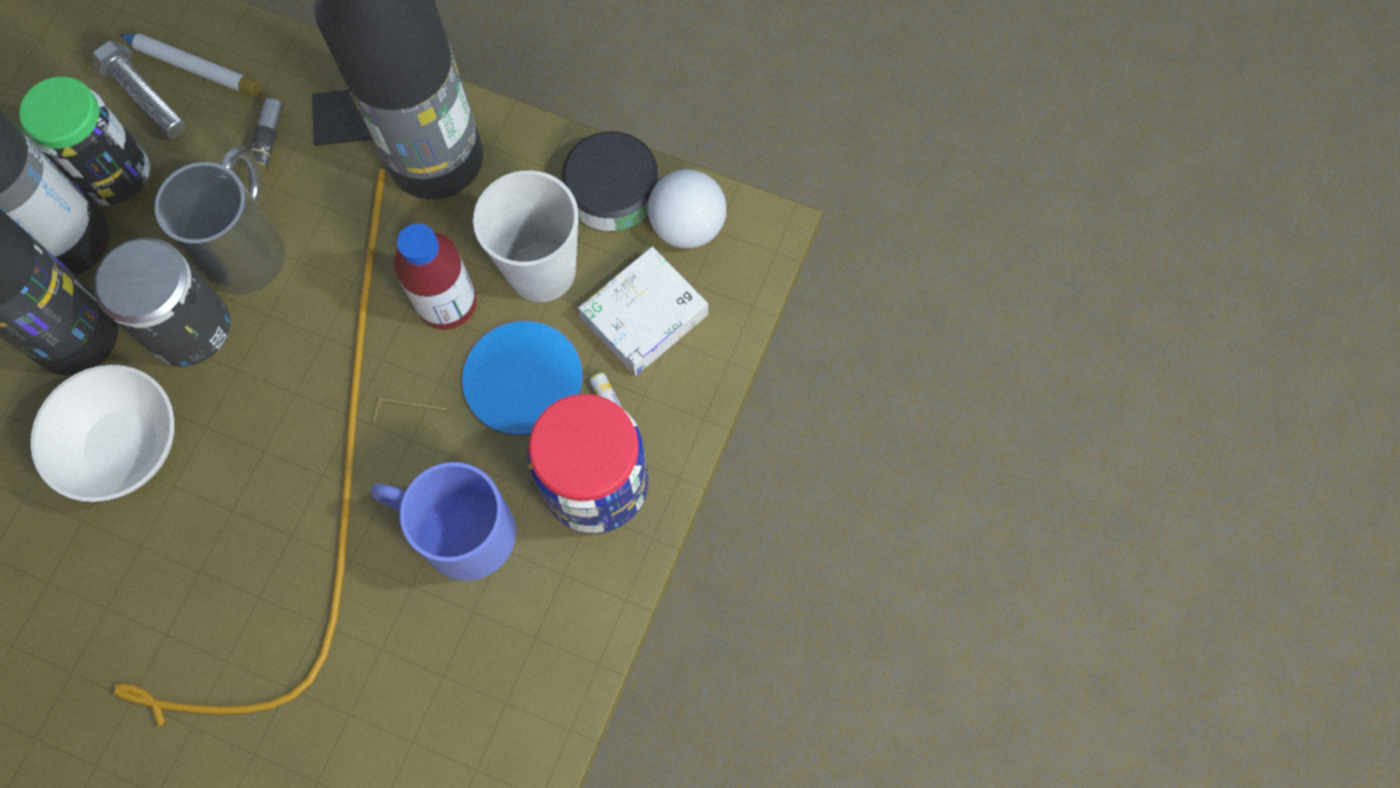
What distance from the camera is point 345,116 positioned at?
4.060 ft

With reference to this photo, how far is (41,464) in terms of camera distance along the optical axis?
1.10 m

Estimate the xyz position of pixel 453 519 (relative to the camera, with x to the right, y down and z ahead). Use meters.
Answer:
(-0.203, 0.103, 1.115)

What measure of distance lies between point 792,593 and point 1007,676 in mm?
289

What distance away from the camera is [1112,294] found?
1.87m

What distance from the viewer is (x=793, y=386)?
183.6 cm

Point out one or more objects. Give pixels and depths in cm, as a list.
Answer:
- can [162,302]: 106.4 cm
- tile [337,119]: 123.7 cm

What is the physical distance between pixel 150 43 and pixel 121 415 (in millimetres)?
358

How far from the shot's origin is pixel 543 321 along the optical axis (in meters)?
1.17

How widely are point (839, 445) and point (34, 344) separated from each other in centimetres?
102.5

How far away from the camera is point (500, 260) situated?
1076 mm

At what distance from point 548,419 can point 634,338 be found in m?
0.14

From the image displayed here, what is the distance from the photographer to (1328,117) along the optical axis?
1.96 m

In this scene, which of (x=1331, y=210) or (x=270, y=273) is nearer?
(x=270, y=273)

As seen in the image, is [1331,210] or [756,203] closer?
[756,203]

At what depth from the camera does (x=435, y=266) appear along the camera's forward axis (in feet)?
3.54

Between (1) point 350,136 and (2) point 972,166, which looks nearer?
(1) point 350,136

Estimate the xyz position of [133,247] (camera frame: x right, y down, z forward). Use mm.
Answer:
(-452, -117, 1080)
